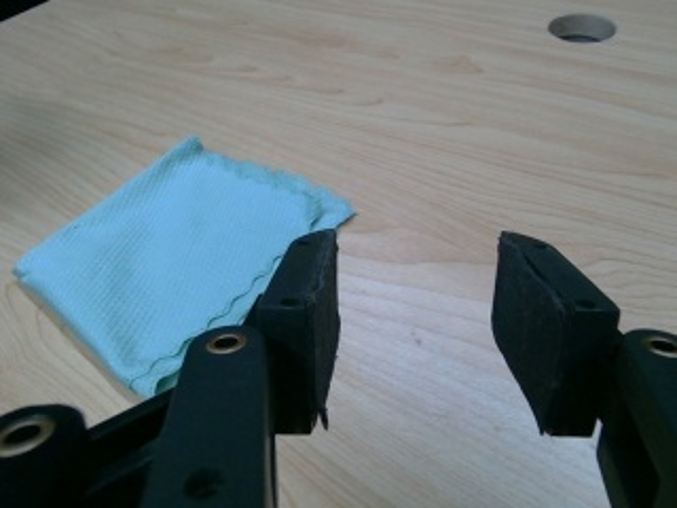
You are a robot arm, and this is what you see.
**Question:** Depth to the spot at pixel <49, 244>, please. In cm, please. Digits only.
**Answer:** 26.5

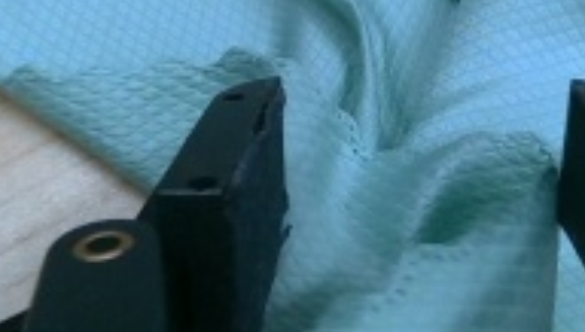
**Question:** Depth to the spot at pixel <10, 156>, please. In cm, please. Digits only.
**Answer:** 13.6

